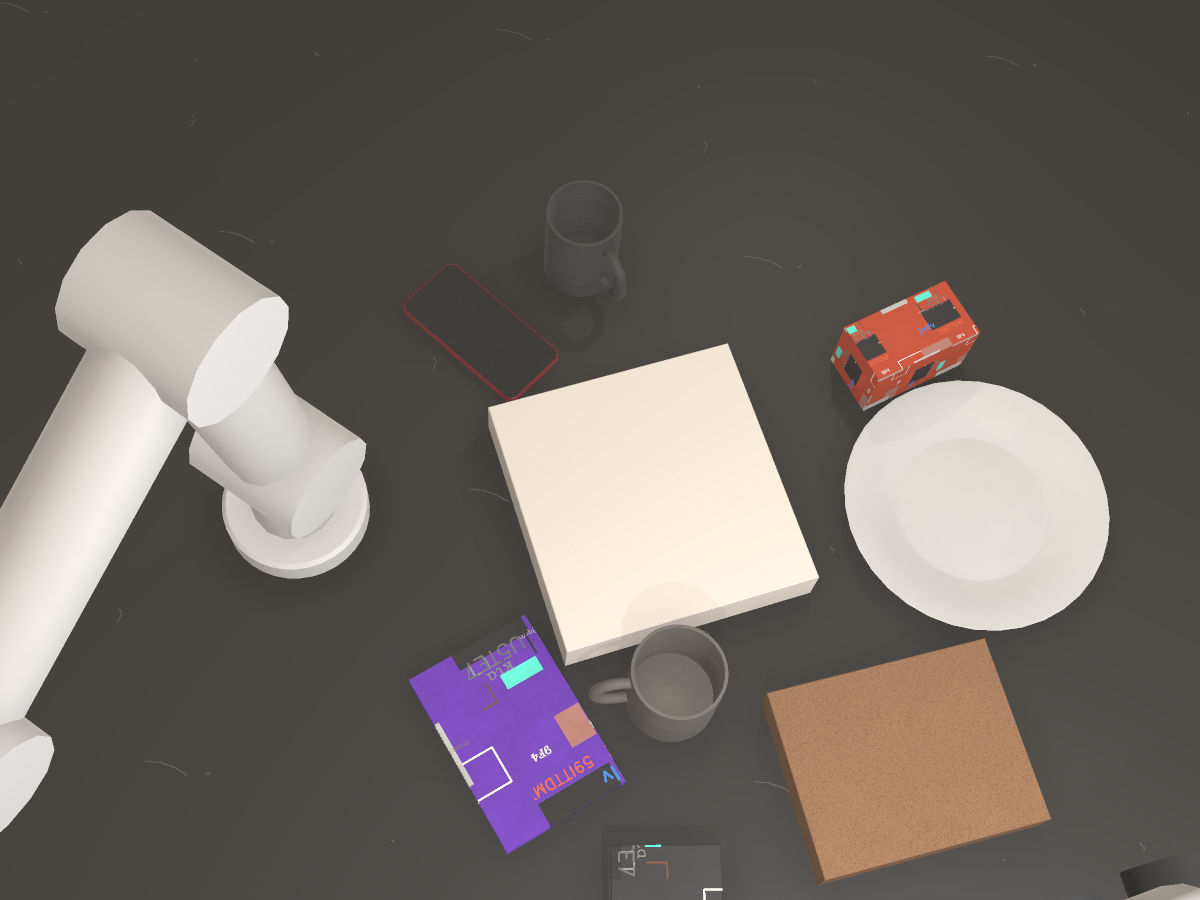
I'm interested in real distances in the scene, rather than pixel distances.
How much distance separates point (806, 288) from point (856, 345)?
0.130 m

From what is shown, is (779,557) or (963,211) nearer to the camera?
(779,557)

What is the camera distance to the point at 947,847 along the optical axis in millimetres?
1383

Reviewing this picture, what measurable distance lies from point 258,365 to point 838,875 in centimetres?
68.5

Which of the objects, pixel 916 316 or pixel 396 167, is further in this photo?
pixel 396 167

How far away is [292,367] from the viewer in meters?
1.566

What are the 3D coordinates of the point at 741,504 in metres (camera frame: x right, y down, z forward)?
(0.135, 0.052, 1.483)

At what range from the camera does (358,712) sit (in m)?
1.434

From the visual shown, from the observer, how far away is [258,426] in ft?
3.913

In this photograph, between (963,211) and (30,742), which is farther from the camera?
(963,211)

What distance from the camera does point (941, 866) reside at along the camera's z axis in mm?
1409

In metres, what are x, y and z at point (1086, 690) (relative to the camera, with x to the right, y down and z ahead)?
(0.464, 0.229, 1.481)

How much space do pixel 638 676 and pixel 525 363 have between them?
34.1 cm

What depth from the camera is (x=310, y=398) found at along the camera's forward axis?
1.554 meters

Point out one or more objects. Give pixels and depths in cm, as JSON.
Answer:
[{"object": "phone", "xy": [481, 332], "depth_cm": 158.4}]

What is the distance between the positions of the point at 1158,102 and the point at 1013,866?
881mm

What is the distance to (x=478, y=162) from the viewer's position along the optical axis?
167.3 centimetres

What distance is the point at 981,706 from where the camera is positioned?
1.432m
